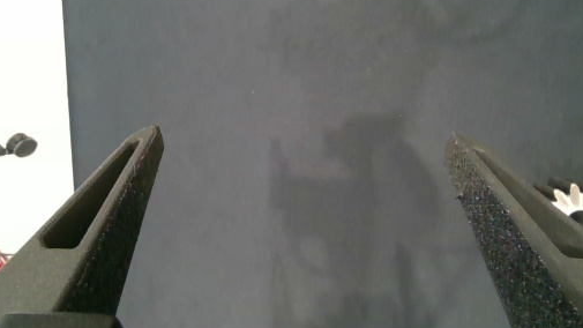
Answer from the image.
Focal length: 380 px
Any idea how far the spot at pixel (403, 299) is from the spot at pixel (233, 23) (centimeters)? Around 26.8 centimeters.
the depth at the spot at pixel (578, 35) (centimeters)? Around 26.5 centimeters.
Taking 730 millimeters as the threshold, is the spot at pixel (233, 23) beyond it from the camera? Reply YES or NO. NO.
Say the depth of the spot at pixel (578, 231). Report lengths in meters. Around 0.088 meters.
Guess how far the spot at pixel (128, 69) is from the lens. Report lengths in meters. Around 0.332 meters.
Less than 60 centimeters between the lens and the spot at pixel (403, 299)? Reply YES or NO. YES.
